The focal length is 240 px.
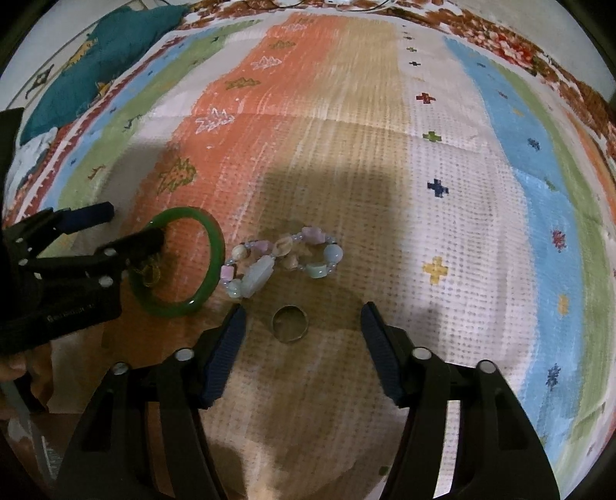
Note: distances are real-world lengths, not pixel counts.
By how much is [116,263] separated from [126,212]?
0.087m

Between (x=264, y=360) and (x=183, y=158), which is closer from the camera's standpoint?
(x=264, y=360)

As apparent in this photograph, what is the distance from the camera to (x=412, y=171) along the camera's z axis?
5.73 inches

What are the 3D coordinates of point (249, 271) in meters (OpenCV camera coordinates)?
(-0.028, 0.010, 0.112)

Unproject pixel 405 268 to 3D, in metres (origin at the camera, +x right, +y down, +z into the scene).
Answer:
(0.055, 0.009, 0.123)

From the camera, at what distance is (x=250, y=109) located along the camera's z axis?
182 mm

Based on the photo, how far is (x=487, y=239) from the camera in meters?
0.123

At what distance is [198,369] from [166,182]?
15.0cm

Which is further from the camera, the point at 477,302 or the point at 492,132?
the point at 492,132

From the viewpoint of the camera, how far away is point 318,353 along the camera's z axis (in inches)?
4.37

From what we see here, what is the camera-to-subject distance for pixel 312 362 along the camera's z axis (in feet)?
0.359

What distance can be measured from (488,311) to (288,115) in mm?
205

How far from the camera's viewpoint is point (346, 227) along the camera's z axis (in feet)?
0.440

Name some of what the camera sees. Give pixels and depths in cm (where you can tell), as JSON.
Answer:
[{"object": "beaded bracelet", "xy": [283, 262]}, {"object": "striped cloth", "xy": [454, 215], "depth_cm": 13.1}, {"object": "small metal ring", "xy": [290, 323]}]

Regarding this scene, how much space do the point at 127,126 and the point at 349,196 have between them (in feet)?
0.954

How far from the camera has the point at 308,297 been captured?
122mm

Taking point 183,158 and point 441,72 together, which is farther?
point 441,72

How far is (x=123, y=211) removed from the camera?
6.03 inches
